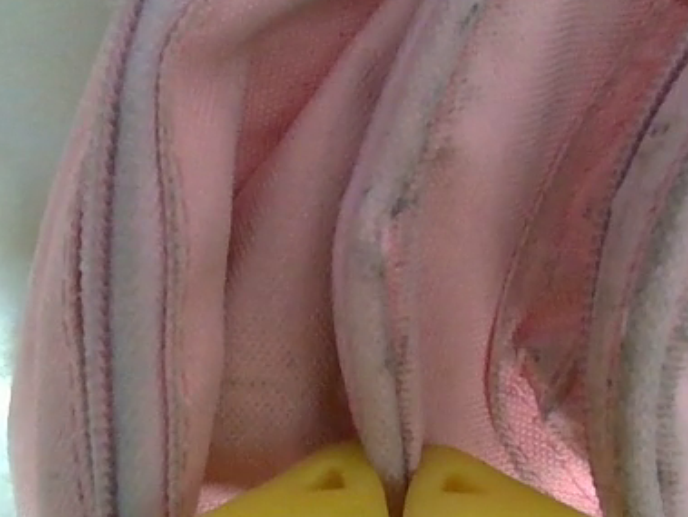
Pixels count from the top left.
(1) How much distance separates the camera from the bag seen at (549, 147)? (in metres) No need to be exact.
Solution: 0.12
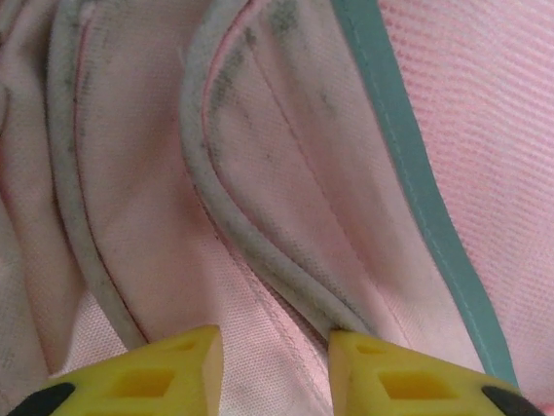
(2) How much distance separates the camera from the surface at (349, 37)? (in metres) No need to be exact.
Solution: 0.09
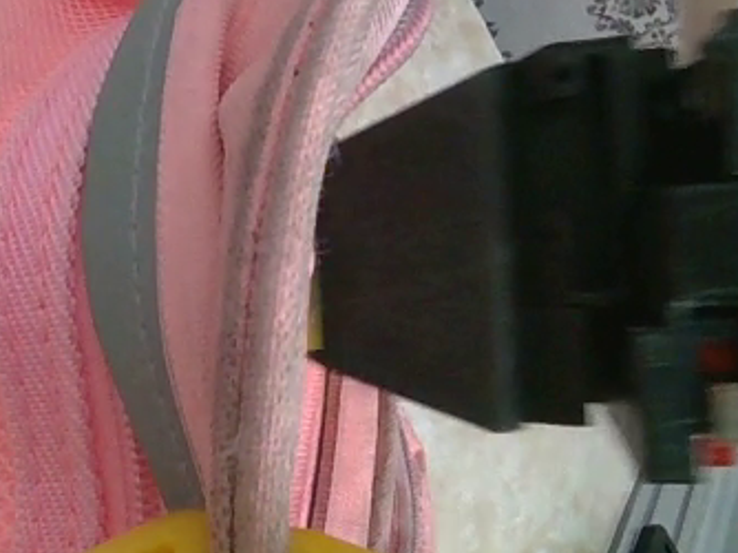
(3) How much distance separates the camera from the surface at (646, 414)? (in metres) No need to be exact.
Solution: 0.13
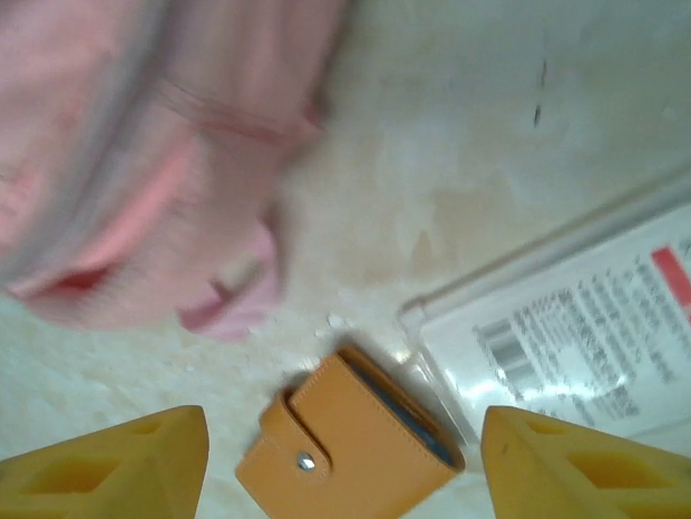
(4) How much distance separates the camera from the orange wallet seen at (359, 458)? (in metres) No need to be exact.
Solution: 0.20
